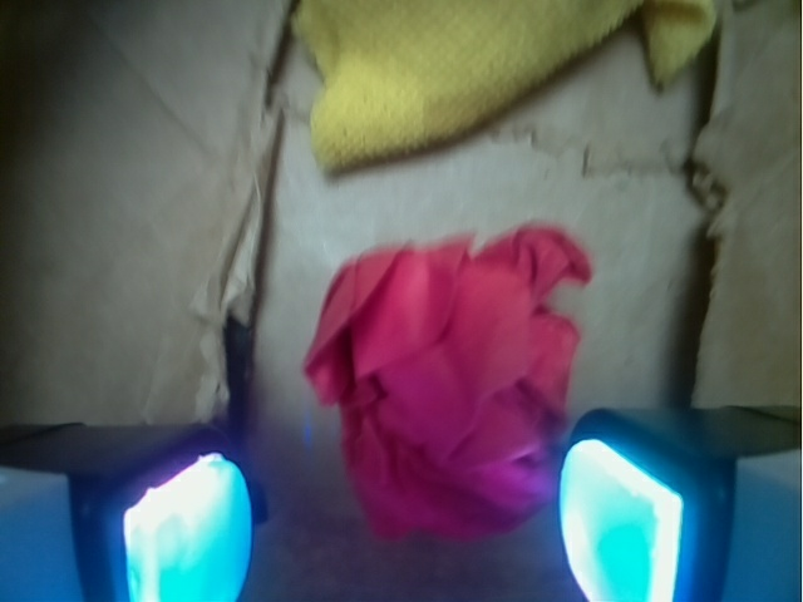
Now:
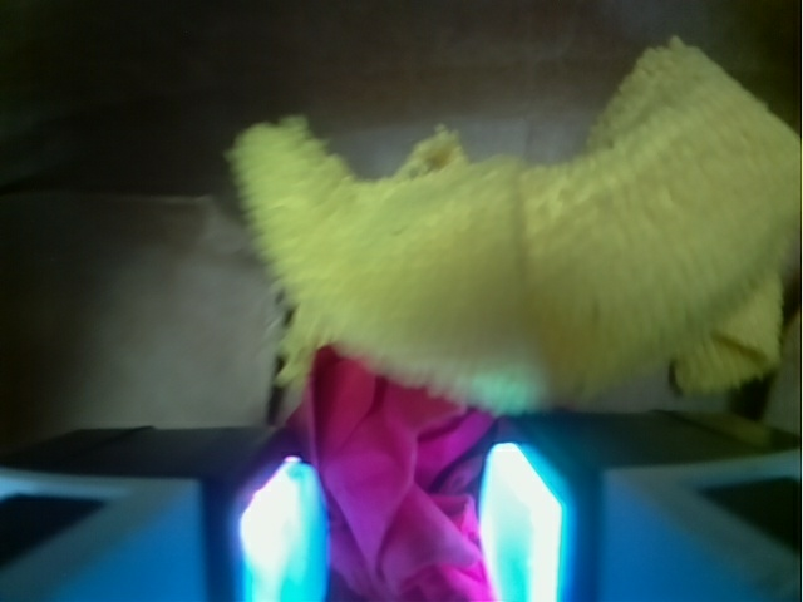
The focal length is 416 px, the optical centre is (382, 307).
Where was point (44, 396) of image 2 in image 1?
[25, 94]
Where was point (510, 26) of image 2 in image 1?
out of view
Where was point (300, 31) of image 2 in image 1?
out of view
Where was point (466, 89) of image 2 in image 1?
out of view
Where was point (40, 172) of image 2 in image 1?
out of view
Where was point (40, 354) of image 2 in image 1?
[30, 51]
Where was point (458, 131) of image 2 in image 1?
out of view
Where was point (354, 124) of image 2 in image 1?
out of view
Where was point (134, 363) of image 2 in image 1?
[131, 44]
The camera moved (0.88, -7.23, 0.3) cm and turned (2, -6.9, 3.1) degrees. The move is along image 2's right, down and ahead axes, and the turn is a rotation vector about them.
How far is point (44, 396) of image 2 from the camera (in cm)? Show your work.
Same point in image 1: (25, 94)
Lens distortion: too large to triangulate
Depth ≈ 10.7 cm
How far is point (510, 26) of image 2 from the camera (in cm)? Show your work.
Same point in image 1: out of view, so can't triangulate
Depth ≈ 7.4 cm
